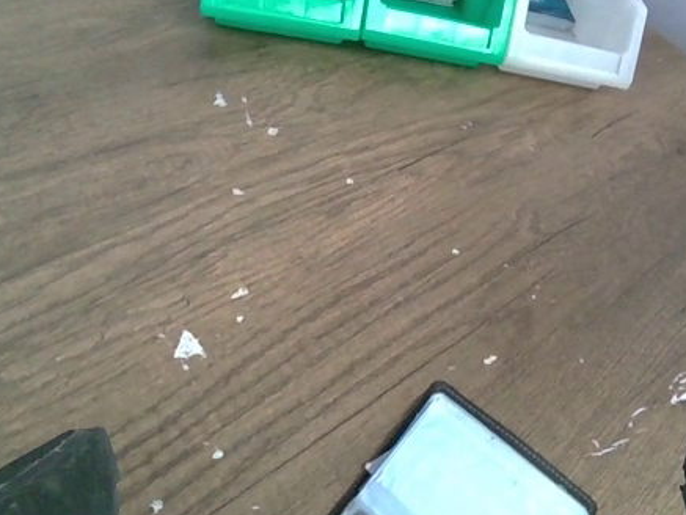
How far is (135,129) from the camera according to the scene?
1.340 ft

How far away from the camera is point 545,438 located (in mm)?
331

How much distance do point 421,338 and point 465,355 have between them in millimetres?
27

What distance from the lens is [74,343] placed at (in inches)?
12.42

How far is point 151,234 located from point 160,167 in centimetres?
5.4

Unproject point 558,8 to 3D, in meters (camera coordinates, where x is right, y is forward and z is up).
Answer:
(0.218, 0.597, 0.252)

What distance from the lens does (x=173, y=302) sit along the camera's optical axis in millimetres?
338

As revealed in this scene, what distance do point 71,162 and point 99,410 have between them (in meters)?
0.161

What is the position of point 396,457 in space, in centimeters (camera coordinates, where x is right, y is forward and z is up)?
(2.6, 29.8, -9.6)

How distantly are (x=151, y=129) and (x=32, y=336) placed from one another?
0.159m

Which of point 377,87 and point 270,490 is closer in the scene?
point 270,490

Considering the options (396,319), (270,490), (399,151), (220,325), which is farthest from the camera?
(399,151)

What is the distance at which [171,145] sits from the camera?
0.406 metres

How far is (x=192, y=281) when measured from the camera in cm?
34.9

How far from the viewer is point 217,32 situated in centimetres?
48.6

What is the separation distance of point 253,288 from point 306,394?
0.229 feet

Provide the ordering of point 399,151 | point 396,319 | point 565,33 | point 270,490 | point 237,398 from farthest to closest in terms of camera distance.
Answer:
point 565,33
point 399,151
point 396,319
point 237,398
point 270,490

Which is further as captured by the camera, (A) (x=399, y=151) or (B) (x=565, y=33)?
(B) (x=565, y=33)

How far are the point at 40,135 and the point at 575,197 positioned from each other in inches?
14.51

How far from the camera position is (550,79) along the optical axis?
52.9cm

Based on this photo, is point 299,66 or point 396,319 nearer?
point 396,319

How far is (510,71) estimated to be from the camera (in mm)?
525

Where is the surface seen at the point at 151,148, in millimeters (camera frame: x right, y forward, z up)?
(-121, 400, 70)
